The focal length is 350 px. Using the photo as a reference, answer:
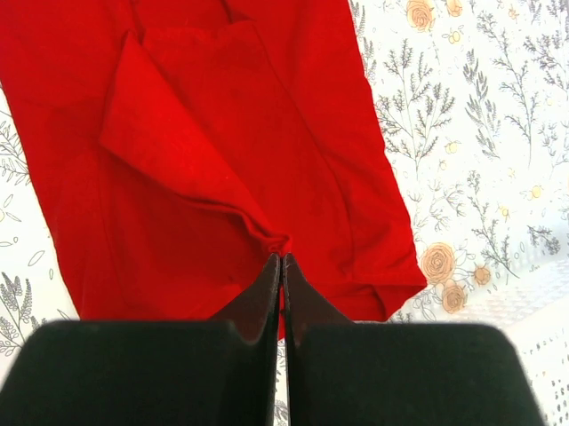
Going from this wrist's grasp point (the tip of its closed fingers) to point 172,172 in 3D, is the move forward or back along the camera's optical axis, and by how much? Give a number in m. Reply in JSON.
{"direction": "forward", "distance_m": 0.068}

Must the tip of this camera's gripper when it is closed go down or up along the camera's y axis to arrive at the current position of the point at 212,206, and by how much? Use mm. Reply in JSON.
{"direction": "up", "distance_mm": 26}

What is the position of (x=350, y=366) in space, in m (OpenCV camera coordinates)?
(0.006, 0.013, 0.031)

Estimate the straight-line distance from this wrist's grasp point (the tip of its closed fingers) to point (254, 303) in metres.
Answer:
0.06

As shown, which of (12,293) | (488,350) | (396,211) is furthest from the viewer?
(396,211)

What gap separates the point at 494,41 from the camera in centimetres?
32.8

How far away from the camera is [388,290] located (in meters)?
0.29

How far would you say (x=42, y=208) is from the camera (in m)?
0.22

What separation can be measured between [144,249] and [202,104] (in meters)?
0.11

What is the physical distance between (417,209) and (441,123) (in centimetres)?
8.1

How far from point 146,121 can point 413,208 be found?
228mm

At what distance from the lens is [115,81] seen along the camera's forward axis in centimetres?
21.7

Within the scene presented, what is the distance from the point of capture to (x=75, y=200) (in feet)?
0.73

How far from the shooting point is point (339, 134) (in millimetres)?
274

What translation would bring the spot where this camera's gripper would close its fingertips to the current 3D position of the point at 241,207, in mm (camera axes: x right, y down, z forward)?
(-26, -25, 73)

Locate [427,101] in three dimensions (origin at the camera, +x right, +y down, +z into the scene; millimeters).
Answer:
(127, -103, 308)

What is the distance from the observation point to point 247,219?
0.23 m

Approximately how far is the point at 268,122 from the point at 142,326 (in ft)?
0.78

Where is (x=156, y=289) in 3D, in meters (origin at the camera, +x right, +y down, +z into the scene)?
(-0.088, 0.050, 0.239)

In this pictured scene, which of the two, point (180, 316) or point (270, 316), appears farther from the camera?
point (180, 316)

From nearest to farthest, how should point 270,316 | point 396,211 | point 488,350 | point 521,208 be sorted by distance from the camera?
point 488,350
point 270,316
point 396,211
point 521,208

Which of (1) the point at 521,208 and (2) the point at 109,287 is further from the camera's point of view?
(1) the point at 521,208

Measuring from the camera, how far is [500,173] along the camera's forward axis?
13.35 inches

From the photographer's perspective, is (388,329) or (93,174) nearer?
(388,329)

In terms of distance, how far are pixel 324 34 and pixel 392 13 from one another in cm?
7.3

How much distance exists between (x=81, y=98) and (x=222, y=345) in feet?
0.79

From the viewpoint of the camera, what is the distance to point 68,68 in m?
0.22
